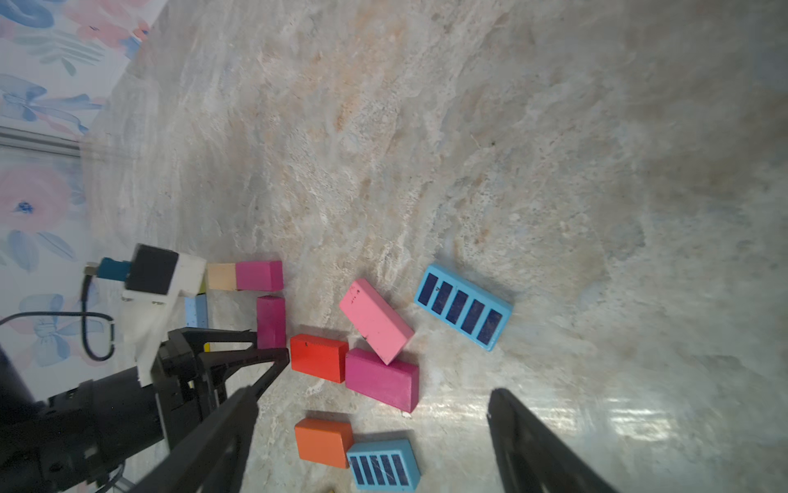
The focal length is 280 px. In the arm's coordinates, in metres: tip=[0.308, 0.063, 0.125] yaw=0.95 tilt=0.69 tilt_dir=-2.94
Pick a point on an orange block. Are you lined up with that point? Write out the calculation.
Orange block: pixel (324, 438)
Spot straight below the gripper: (460, 326)
Offset right in the picture ≈ -0.122 m
Offset up in the picture ≈ -0.115 m
Picture right, in the arm's axes = (cos(yaw), sin(yaw)) = (cos(0.95), sin(0.95)) = (0.582, 0.813)
Picture up, in the arm's axes = (-sin(yaw), cos(yaw)) = (-0.813, 0.582)
Move = offset right · picture right + offset up · picture up = -0.122 · (0.582, 0.813) + (-0.115) · (-0.813, 0.582) = (0.022, -0.166) m
New position = tip + move = (0.308, 0.063) + (0.022, -0.166) = (0.330, -0.103) m
Distance to move = √(0.022² + (-0.166)²) = 0.167 m
Lined up (within 0.02 m)? 0.167 ≥ 0.02, so no
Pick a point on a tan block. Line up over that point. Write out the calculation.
Tan block: pixel (220, 272)
Spot straight below the gripper: (460, 326)
Offset right in the picture ≈ -0.282 m
Offset up in the picture ≈ 0.017 m
Picture right, in the arm's axes = (cos(yaw), sin(yaw)) = (cos(0.95), sin(0.95)) = (0.582, 0.813)
Picture up, in the arm's axes = (-sin(yaw), cos(yaw)) = (-0.813, 0.582)
Move = offset right · picture right + offset up · picture up = -0.282 · (0.582, 0.813) + 0.017 · (-0.813, 0.582) = (-0.178, -0.219) m
New position = tip + move = (0.308, 0.063) + (-0.178, -0.219) = (0.130, -0.156) m
Distance to move = √((-0.178)² + (-0.219)²) = 0.282 m
Lined up before moving (within 0.02 m)? 0.282 ≥ 0.02, so no
